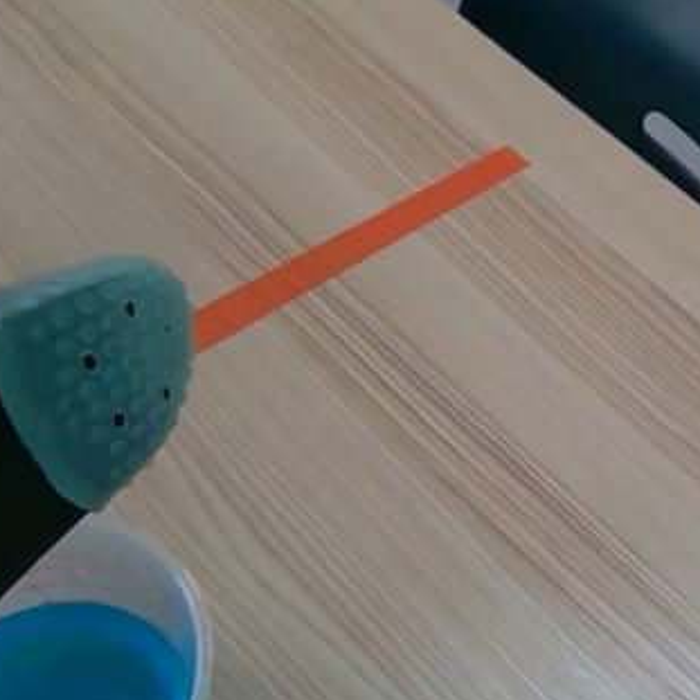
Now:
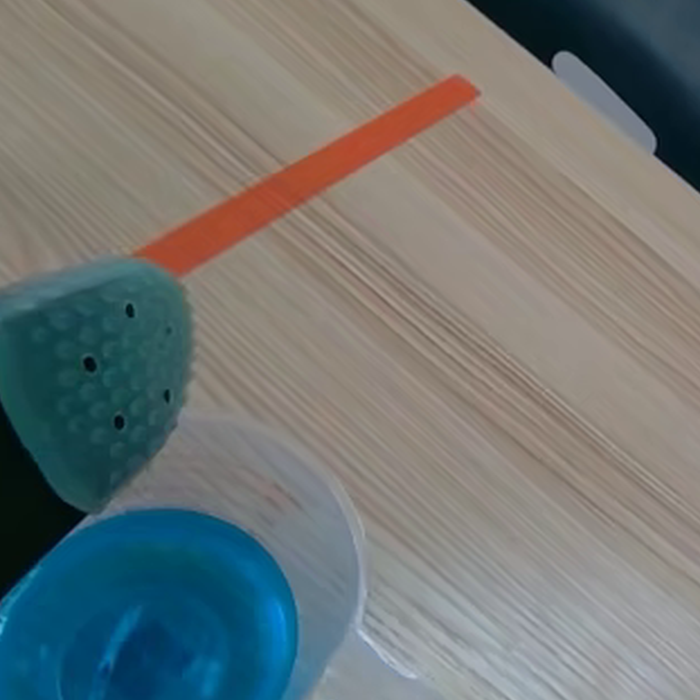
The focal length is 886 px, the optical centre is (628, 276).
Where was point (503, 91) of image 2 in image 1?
[552, 159]
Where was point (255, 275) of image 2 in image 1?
[257, 358]
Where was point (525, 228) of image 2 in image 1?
[554, 304]
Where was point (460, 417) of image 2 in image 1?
[444, 507]
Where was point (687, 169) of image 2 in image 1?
out of view
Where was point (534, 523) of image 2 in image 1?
[508, 627]
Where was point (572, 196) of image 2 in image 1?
[613, 268]
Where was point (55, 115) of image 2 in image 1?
[99, 209]
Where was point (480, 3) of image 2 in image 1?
[567, 68]
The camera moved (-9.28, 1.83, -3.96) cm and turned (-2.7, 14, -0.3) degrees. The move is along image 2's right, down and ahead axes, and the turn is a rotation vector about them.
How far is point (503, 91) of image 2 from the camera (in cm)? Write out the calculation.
Match in image 1: (552, 159)
Lens distortion: small
Without the rotation = (552, 159) rotated by (2.7, -14, 0.3) degrees = (324, 108)
Disparity in x = 324 - 503 = -179 px
Pixels from centre = 324 - 628 = -304 px
Depth = (focal length * move right - pixels from centre * move ahead) / disparity = (886 * (-9.28) - (-304) * (-3.96)) / (-179) = (-8222.08 - 1203.84) / (-179) = -9425.92 / (-179) = 52.7 cm
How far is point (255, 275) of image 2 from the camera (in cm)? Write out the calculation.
Match in image 1: (257, 358)
Lens distortion: small
Without the rotation = (257, 358) rotated by (2.7, -14, 0.3) degrees = (-31, 322)
Disparity in x = -31 - 255 = -286 px
Pixels from centre = -31 - 628 = -659 px
Depth = (focal length * move right - pixels from centre * move ahead) / disparity = (886 * (-9.28) - (-659) * (-3.96)) / (-286) = (-8222.08 - 2609.64) / (-286) = -10831.72 / (-286) = 37.9 cm
